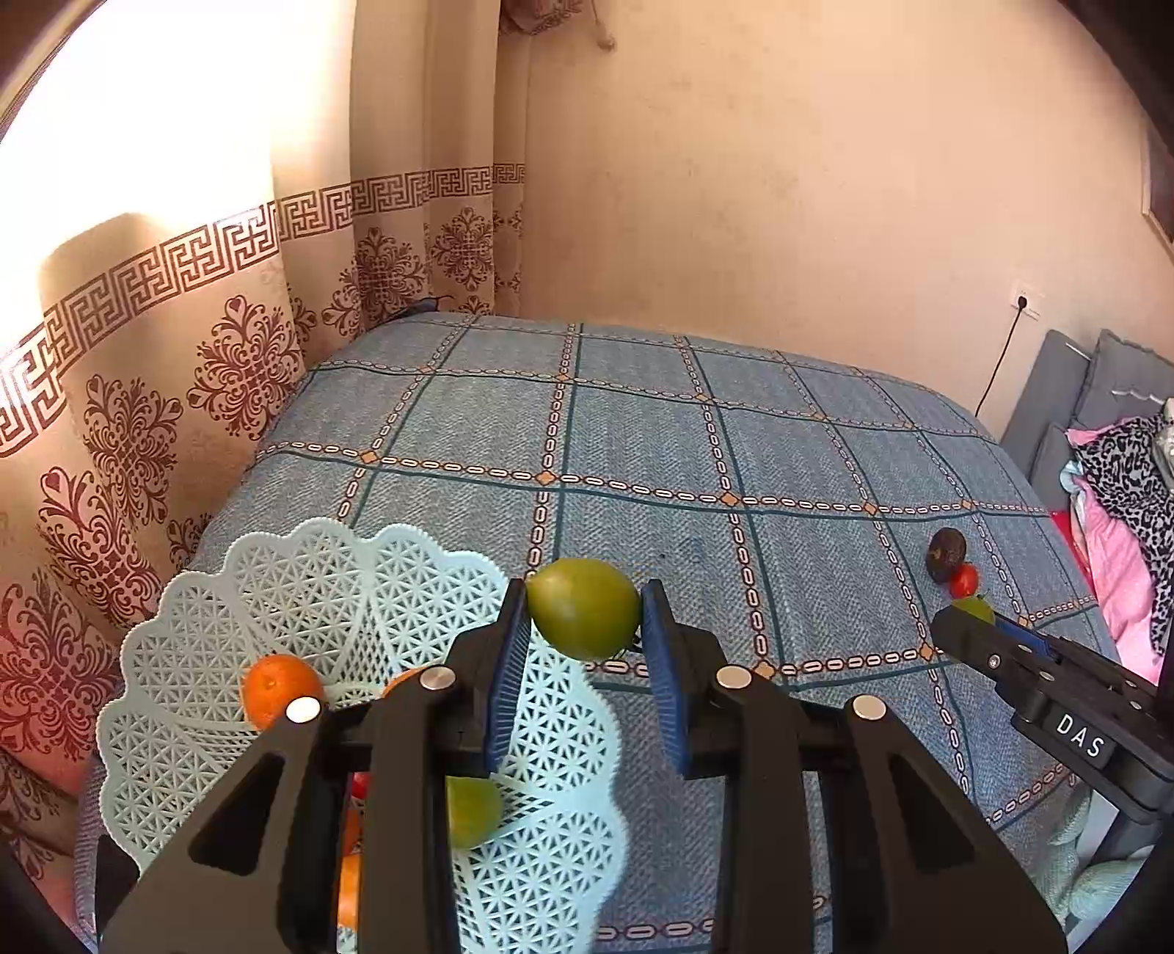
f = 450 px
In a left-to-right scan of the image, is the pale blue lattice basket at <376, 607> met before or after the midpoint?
Before
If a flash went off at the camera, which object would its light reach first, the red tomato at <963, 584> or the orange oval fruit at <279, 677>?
The orange oval fruit
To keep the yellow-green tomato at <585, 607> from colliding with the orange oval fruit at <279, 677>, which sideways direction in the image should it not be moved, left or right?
Left
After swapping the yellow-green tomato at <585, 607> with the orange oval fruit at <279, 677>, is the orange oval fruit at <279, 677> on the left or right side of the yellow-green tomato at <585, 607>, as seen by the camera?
Right
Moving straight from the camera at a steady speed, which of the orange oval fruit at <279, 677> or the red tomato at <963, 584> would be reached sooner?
The orange oval fruit
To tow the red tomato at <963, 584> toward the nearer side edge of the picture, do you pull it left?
No
